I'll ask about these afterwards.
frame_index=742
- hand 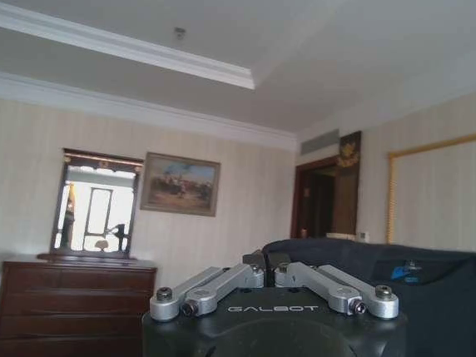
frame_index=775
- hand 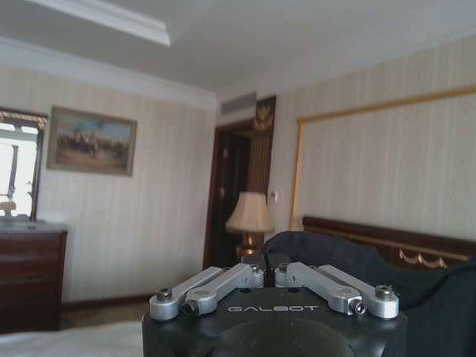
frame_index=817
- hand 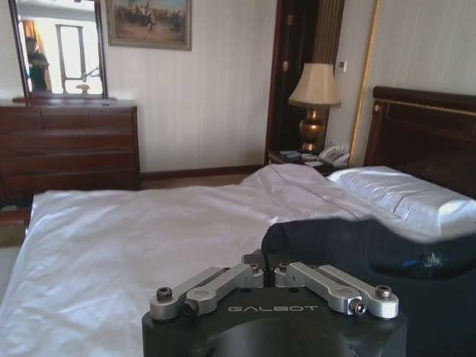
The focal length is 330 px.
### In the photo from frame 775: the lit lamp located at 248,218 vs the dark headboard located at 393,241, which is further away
the lit lamp

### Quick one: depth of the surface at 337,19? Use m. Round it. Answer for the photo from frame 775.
2.1 m

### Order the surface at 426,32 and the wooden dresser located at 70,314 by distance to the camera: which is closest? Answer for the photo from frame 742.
the surface at 426,32

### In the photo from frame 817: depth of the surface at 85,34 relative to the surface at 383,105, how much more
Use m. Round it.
0.8 m

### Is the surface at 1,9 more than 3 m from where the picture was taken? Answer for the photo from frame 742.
no

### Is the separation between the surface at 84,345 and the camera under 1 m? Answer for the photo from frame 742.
no

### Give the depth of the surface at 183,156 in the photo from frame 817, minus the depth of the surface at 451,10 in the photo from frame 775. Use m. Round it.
1.9 m

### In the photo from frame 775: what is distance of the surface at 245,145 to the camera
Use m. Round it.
3.8 m

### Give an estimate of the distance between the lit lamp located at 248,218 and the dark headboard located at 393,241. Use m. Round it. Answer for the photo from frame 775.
1.1 m

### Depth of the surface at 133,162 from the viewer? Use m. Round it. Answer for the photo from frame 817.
3.0 m

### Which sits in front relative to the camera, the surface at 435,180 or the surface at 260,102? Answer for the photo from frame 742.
the surface at 435,180

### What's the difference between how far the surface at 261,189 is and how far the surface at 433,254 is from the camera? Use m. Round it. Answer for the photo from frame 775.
1.4 m

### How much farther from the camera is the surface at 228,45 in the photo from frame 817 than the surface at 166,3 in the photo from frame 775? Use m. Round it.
1.2 m

